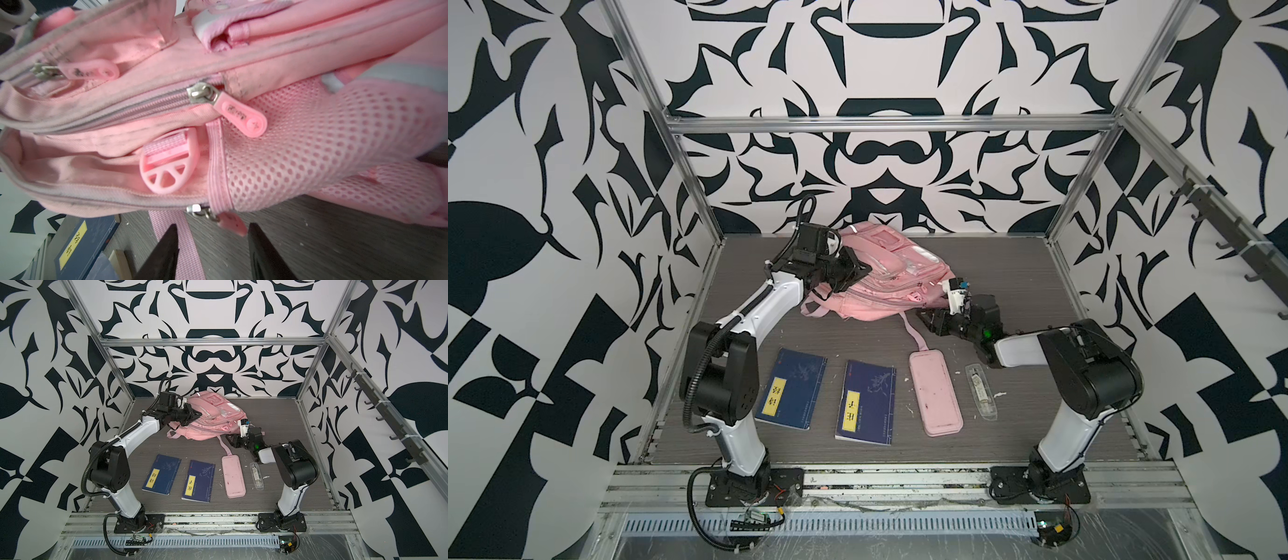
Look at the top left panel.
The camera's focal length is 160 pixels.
<question>Along the viewing direction, how far away is the yellow label located at [76, 240]?</question>
<answer>34.6 cm</answer>
<question>Along the viewing direction, how far away is the spot at [53, 86]?</question>
<answer>8.9 cm</answer>
<question>Along the viewing direction, how far away is the spot at [175, 253]?</question>
<answer>8.4 cm</answer>
<question>Along the viewing direction, how far away is the spot at [248, 82]?</question>
<answer>8.3 cm</answer>
<question>Along the viewing direction, how far away is the spot at [202, 148]?</question>
<answer>8.8 cm</answer>
